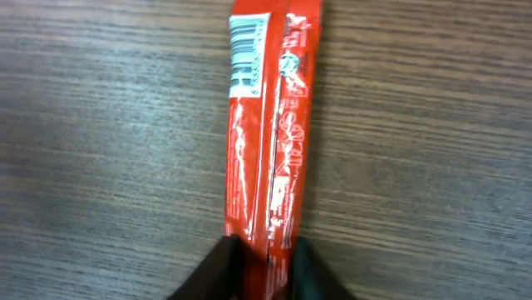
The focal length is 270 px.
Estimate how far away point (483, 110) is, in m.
0.096
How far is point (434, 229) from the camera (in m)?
0.097
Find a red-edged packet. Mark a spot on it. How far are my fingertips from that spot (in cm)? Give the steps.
Where the fingertips would meet: at (262, 248), depth ≈ 9.5 cm
Red-edged packet: at (274, 25), depth ≈ 9.0 cm
Forward = object depth - fingertip depth = 9.0 - 9.5 = -0.5 cm
Right of the fingertips ≈ 0.4 cm
Down from the fingertips ≈ -7.6 cm
Total distance = sqrt(forward^2 + right^2 + down^2) = sqrt((-0.5)^2 + 0.4^2 + (-7.6)^2) = 7.6 cm
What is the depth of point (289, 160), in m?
0.089
